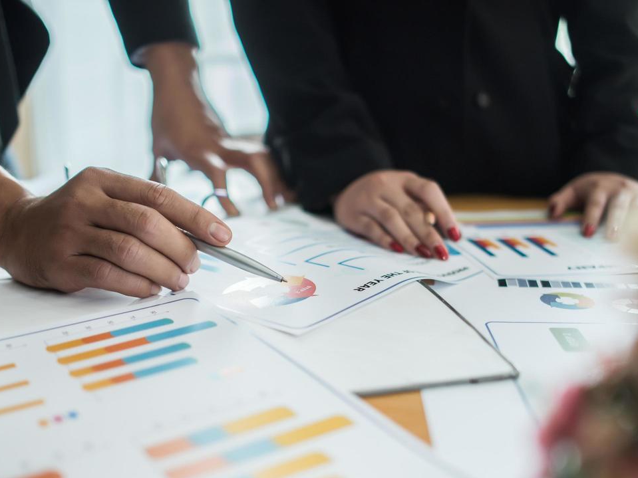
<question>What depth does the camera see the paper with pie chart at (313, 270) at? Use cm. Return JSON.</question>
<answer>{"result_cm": 54.5}</answer>
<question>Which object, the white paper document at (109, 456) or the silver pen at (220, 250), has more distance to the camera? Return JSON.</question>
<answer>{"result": "silver pen"}</answer>
